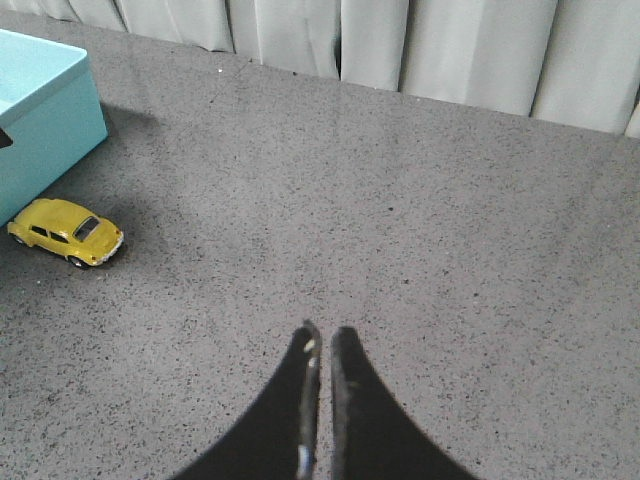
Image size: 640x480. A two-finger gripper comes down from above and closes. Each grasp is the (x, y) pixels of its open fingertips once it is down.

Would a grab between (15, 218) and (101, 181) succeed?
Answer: No

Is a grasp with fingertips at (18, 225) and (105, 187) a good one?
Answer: No

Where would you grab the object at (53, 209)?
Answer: [[46, 272], [107, 213]]

